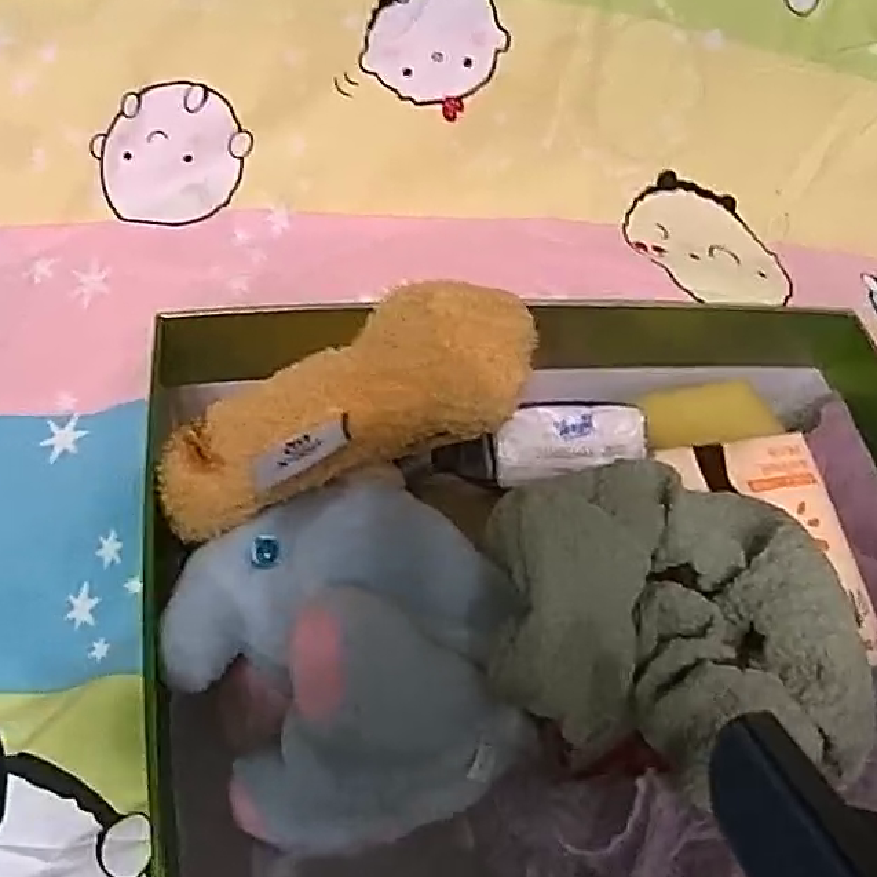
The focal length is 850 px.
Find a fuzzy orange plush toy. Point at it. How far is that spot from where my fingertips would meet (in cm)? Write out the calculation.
Where the fingertips would meet: pixel (366, 700), depth: about 13.1 cm
Fuzzy orange plush toy: pixel (353, 406), depth: about 18.6 cm
Ahead = object depth - fingertip depth = 18.6 - 13.1 = 5.5 cm
Right of the fingertips: about -0.3 cm
Down from the fingertips: about -5.1 cm
Distance = sqrt(ahead^2 + right^2 + down^2) = sqrt(5.5^2 + (-0.3)^2 + (-5.1)^2) = 7.5 cm
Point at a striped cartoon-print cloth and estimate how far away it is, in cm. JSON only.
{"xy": [366, 103], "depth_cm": 38.6}
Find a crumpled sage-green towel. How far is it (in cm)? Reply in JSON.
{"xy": [669, 613], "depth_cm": 17.8}
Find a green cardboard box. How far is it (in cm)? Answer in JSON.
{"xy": [167, 682], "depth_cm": 20.0}
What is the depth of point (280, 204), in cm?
39.8
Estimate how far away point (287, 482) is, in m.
0.197
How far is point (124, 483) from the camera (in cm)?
30.5
